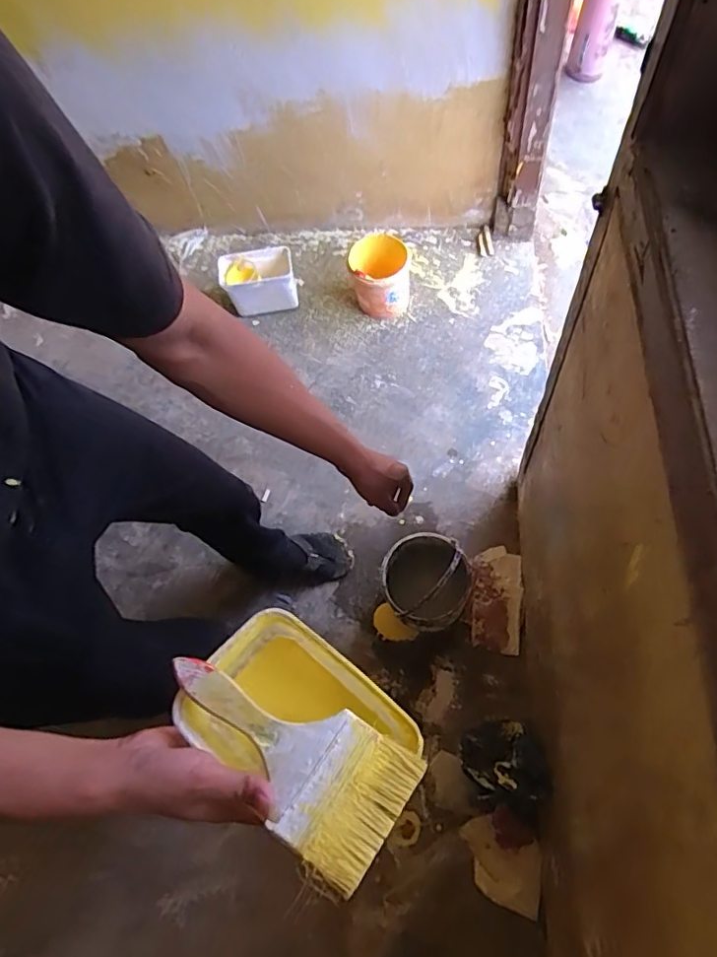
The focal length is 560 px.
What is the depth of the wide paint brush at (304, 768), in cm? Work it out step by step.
Edge pixels: (174, 667), (398, 820)
Physical span across the line of sight ≈ 20.1 cm
Span in the image = √((398 - 174)² + (820 - 667)²) = 271 px
Distance = focal length · physical span / span in the image = 560 · 20.1 / 271 = 41.5 cm
